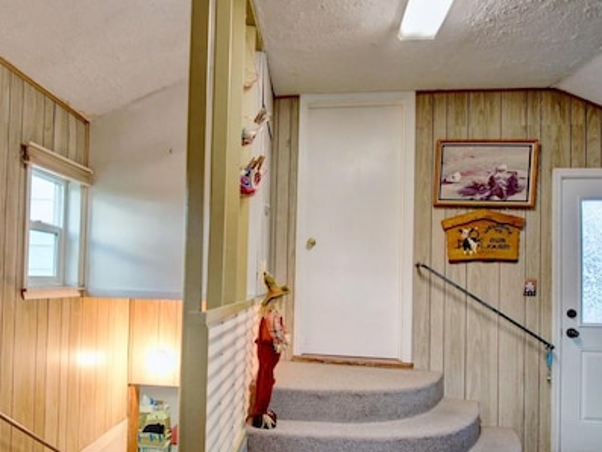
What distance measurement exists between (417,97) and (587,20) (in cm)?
115

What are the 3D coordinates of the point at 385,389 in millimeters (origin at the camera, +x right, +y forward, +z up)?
(512, 2730, -1022)

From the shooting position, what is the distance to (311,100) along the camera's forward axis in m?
3.70

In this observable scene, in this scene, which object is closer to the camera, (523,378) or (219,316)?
(219,316)

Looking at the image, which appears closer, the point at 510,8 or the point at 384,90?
the point at 510,8

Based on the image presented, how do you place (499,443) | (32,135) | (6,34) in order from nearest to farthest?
(6,34) < (32,135) < (499,443)

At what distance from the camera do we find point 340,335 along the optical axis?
138 inches

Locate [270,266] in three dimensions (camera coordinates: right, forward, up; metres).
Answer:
(-0.26, 3.52, -0.33)

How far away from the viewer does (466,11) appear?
2.69 m

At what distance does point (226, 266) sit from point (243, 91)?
0.96 metres

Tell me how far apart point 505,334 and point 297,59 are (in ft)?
8.41

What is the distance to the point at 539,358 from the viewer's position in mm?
3508

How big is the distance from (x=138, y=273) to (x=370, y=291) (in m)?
1.82

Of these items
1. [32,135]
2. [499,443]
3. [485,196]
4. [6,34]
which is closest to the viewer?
[6,34]

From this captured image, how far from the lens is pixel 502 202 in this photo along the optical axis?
11.9 ft

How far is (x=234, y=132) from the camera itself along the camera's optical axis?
2112 millimetres

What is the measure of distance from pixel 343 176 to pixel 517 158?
1.30 meters

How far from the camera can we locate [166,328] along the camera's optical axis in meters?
3.68

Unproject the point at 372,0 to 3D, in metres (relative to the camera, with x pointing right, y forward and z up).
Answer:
(0.35, 2.50, 1.18)

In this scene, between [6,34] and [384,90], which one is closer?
[6,34]

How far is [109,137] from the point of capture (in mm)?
3098

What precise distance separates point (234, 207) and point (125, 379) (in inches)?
96.2

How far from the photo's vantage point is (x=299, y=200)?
11.7ft
